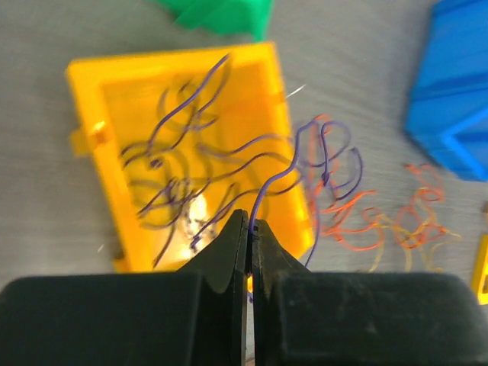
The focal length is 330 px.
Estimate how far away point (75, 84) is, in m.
0.145
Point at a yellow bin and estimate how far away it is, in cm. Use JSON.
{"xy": [127, 76], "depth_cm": 15.9}
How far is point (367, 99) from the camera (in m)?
0.389
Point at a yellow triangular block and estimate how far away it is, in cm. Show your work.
Location: (486, 264)
Endpoints: (485, 235), (485, 303)
Size in pixels = 303 - 235 = 68 px
Real size: about 12.4 cm
Distance = focal length * real size / size in pixels = 330 * 12.4 / 68 = 60.2 cm
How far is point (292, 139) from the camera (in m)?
0.325
